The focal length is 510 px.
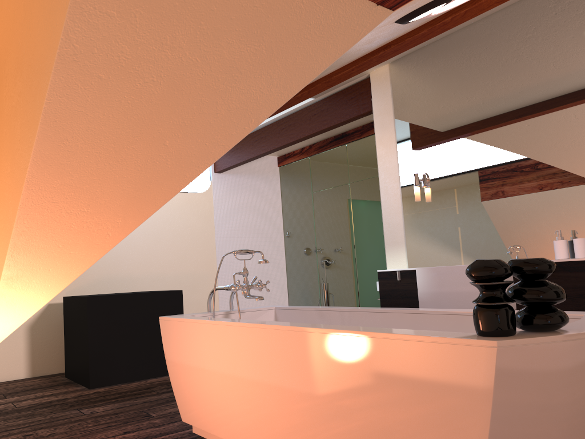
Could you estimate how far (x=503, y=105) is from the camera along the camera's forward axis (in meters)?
3.33

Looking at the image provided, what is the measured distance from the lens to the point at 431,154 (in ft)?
12.4

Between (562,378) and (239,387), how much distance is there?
4.45 feet

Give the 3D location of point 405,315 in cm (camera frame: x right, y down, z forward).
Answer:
(53, 36, 237)

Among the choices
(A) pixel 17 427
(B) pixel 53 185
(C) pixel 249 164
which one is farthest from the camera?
(C) pixel 249 164

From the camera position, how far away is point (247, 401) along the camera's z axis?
2.21 m

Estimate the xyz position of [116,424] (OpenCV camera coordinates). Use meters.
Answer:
(-1.08, 1.14, 3.11)

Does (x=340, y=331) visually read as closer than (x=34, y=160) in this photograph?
No

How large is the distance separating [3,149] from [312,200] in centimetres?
493

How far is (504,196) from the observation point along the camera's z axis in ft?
10.8

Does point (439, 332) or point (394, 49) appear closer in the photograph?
point (439, 332)

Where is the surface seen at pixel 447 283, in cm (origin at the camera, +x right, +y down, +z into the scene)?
(96, 27, 313)

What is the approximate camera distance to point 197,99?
4.63 feet

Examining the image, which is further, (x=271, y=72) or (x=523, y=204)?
(x=523, y=204)

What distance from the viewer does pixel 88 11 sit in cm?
110

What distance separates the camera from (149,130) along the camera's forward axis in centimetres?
144

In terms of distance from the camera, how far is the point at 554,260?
2694 millimetres

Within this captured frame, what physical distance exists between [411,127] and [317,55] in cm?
265

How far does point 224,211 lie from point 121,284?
1.60 metres

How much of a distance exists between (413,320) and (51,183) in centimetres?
162

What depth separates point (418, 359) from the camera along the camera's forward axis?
1453 millimetres

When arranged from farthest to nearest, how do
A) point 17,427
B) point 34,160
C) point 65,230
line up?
point 17,427 > point 65,230 > point 34,160

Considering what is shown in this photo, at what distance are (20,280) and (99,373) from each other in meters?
2.71
